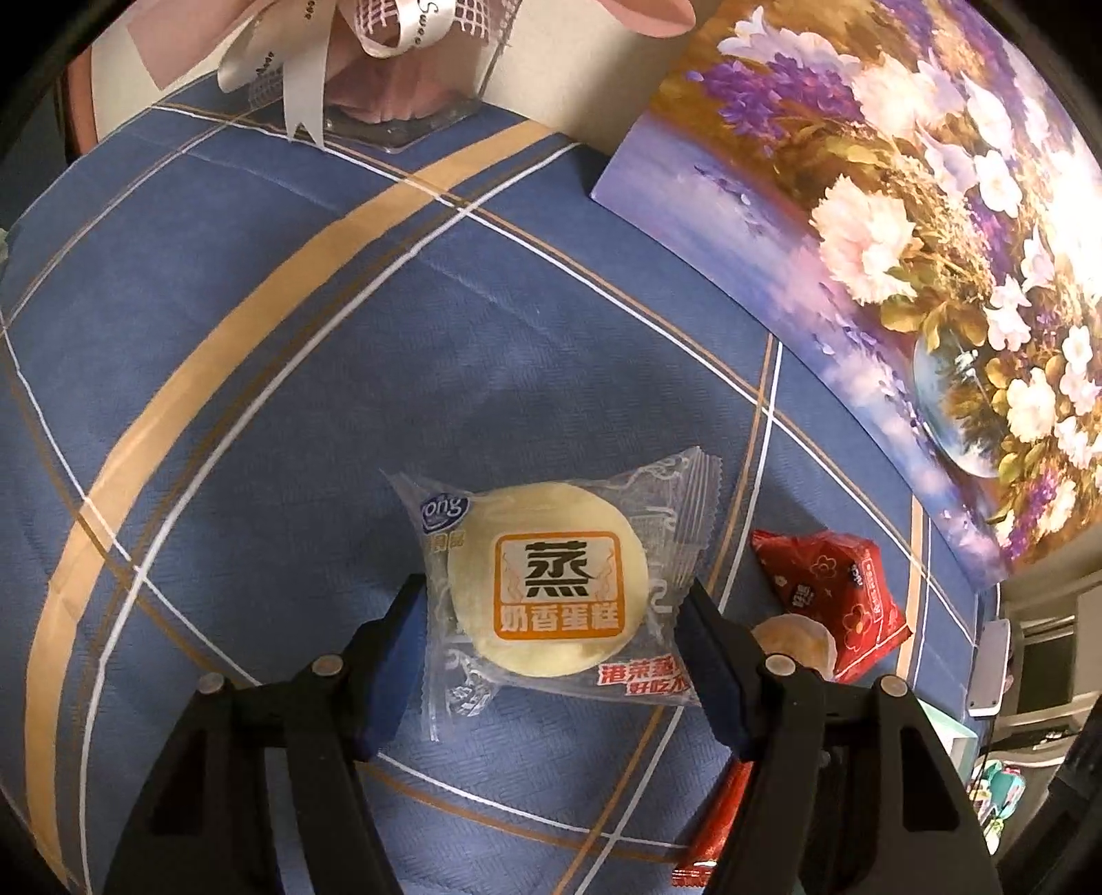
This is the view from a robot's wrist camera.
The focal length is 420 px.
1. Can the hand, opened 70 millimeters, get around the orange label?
yes
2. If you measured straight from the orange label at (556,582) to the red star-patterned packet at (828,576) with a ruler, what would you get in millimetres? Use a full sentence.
Measured point to point, the orange label at (556,582) and the red star-patterned packet at (828,576) are 133 millimeters apart.
